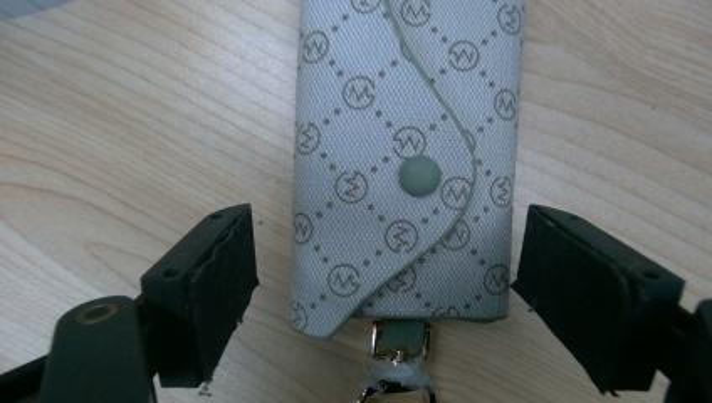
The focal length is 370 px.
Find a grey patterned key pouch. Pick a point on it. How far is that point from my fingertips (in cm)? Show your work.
Where the fingertips would meet: at (384, 222), depth ≈ 11.2 cm
Grey patterned key pouch: at (412, 62), depth ≈ 9.3 cm
Forward = object depth - fingertip depth = 9.3 - 11.2 = -1.9 cm
Right of the fingertips ≈ 0.6 cm
Down from the fingertips ≈ -4.2 cm
Total distance = sqrt(forward^2 + right^2 + down^2) = sqrt((-1.9)^2 + 0.6^2 + (-4.2)^2) = 4.6 cm
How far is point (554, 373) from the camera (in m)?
0.122
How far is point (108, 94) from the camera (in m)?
0.117
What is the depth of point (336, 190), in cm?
9.5
